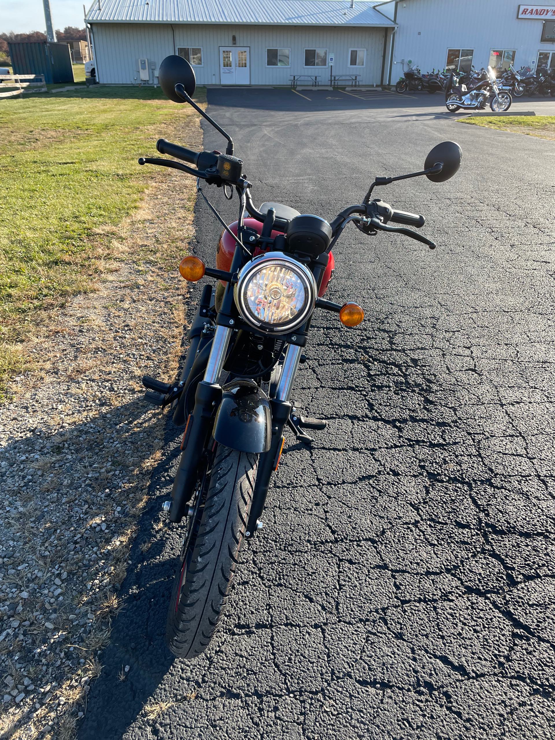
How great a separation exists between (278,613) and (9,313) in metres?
3.71

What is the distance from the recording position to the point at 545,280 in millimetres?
5574

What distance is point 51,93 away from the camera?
2661cm

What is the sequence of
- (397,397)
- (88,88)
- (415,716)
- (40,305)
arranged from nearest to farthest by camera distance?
(415,716), (397,397), (40,305), (88,88)

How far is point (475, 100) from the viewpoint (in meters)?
22.1

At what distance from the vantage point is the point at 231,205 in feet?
26.1

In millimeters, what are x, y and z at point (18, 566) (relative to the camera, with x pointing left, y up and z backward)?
(1168, -886, -2391)

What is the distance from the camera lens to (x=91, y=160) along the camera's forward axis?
11.1m

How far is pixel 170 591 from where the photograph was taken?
2332mm

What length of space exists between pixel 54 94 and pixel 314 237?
29.9m

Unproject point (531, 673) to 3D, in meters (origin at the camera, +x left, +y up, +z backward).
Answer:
(-0.99, -1.18, -2.06)

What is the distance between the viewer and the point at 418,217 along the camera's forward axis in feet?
8.32

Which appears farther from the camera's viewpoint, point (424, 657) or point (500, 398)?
point (500, 398)

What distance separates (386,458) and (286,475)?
636 mm

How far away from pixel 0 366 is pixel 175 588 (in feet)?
8.27

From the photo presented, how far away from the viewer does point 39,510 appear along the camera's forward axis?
2689mm

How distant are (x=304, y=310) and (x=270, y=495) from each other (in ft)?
4.72

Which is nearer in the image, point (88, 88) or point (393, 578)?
point (393, 578)

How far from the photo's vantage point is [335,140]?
45.2ft

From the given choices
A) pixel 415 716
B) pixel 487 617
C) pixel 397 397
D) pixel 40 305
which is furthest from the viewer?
pixel 40 305

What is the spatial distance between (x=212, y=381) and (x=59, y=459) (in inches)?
58.3

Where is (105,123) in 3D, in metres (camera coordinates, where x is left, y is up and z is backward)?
(5.16, 7.41, -15.92)

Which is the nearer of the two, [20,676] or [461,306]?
[20,676]
